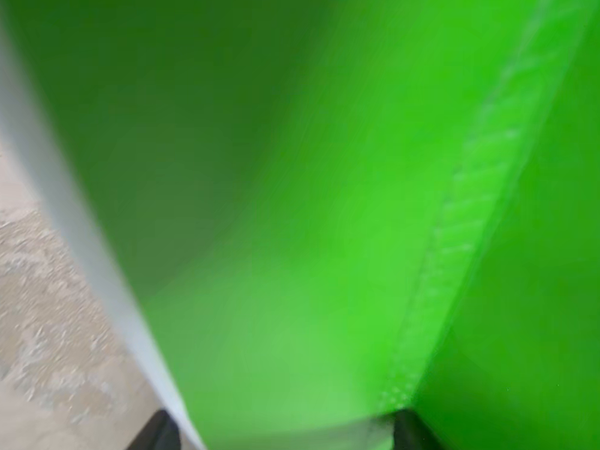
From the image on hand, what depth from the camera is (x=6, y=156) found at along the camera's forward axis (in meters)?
0.241

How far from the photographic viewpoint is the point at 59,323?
18.5 centimetres

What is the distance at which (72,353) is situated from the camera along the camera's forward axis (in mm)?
179

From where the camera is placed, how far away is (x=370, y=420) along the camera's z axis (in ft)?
0.332

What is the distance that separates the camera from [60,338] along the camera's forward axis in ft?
0.597

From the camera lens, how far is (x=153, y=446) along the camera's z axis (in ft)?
0.270
